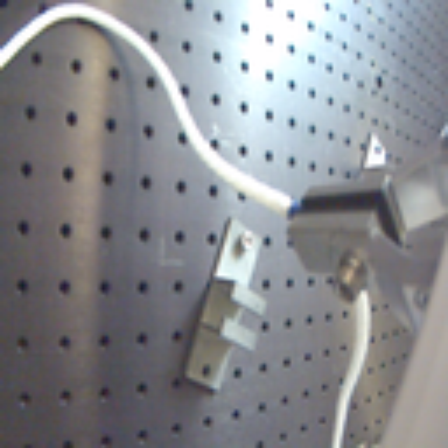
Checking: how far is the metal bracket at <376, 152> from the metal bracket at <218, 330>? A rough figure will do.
approximately 0.24 meters

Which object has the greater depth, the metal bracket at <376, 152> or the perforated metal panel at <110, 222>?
the metal bracket

